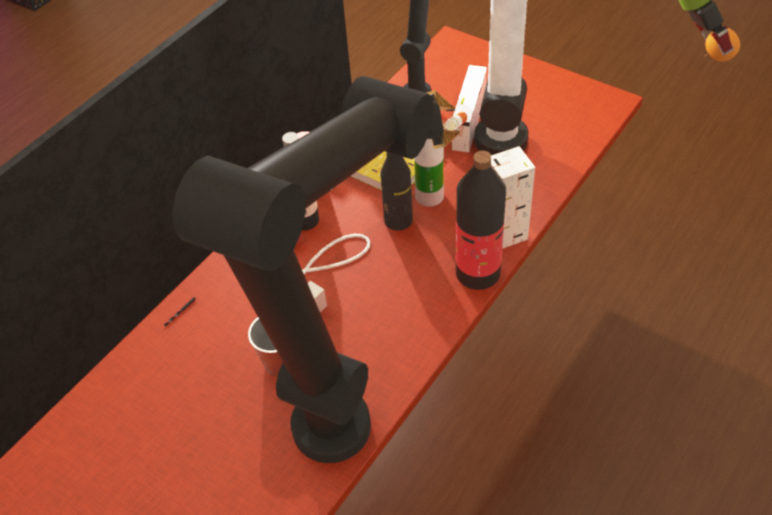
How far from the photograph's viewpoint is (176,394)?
1.639 meters

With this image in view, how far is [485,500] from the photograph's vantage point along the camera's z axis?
7.200ft

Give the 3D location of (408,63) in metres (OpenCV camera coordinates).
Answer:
(0.051, -0.432, 2.032)

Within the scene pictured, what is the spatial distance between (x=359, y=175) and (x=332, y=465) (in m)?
0.675

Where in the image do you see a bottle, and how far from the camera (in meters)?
[479, 224], 1.614 meters

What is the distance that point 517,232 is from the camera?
5.911 ft

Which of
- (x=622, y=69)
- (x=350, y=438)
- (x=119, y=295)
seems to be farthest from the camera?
(x=622, y=69)

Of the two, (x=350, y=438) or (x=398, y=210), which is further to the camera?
(x=398, y=210)

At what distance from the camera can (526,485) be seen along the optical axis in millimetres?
2215

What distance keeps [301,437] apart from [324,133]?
57.4cm

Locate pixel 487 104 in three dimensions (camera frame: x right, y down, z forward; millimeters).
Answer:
(211, -317, 1883)

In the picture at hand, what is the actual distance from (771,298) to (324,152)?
1814 mm

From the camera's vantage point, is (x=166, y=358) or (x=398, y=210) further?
(x=398, y=210)

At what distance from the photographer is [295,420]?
155.2cm

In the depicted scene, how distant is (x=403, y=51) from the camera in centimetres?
199.8

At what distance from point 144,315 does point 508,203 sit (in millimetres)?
1064

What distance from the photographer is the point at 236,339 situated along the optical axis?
1.711 meters

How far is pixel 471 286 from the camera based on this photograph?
1.754 m
